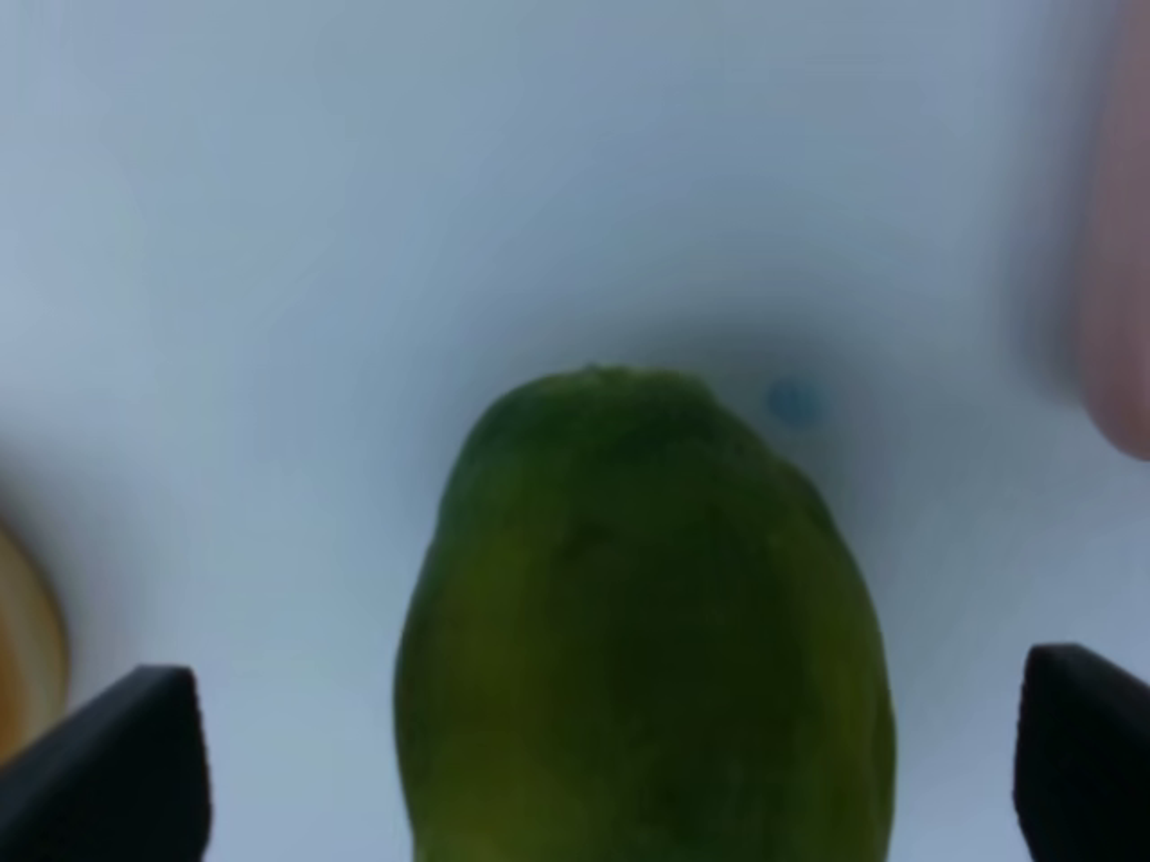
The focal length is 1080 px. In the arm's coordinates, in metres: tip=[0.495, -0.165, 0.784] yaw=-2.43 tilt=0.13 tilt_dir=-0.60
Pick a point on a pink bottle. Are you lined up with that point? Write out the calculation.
Pink bottle: pixel (1123, 270)
Going straight down, the gripper lands at: (614, 717)
Error right in the picture ≈ 0.071 m
Error up in the picture ≈ 0.044 m
Picture right, in the arm's axes = (cos(yaw), sin(yaw)) = (cos(-2.43), sin(-2.43)) = (-0.757, -0.653)
Picture up, in the arm's axes = (-sin(yaw), cos(yaw)) = (0.653, -0.757)
Move = error right × picture right + error up × picture up = 0.071 × (-0.757, -0.653) + 0.044 × (0.653, -0.757) = (-0.025, -0.080) m
New position = tip + move = (0.495, -0.165) + (-0.025, -0.080) = (0.470, -0.245) m
Length of the move = √((-0.025)² + (-0.080)²) = 0.084 m
Lined up (within 0.02 m)? 0.084 ≥ 0.02, so no
